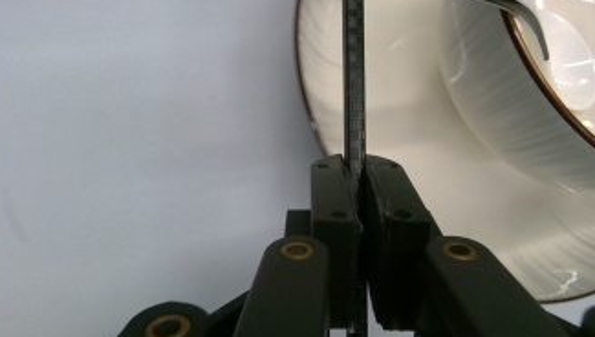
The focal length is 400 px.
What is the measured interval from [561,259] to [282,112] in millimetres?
128

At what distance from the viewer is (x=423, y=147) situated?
6.51 inches

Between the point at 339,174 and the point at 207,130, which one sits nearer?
the point at 339,174

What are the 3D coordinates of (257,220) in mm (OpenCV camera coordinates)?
(-15, 20, 152)

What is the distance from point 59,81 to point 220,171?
0.067 metres

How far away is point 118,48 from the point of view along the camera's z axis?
0.157m

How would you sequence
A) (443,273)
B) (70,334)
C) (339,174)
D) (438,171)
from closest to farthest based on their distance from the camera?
(443,273)
(339,174)
(70,334)
(438,171)

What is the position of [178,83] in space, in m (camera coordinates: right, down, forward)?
(-0.046, -0.033, 0.158)

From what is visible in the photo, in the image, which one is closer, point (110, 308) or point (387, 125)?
point (110, 308)

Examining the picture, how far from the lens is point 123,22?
159 millimetres

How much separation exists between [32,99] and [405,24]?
15.0 cm

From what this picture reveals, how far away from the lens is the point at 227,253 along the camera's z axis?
0.147 m

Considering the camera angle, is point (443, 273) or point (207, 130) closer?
point (443, 273)

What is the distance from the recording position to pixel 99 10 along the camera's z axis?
0.159 meters

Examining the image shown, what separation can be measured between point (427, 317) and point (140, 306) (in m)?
0.104

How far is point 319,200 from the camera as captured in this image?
0.086 meters

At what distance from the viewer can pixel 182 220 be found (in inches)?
5.78

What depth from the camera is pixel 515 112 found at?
11.4cm

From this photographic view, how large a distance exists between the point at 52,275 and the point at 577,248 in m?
0.199

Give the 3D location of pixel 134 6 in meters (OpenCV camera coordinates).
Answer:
(-0.064, -0.064, 0.162)

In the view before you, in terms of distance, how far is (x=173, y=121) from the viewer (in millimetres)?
154

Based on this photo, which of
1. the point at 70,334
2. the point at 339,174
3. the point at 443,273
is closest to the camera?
the point at 443,273

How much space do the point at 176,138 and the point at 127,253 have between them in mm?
45
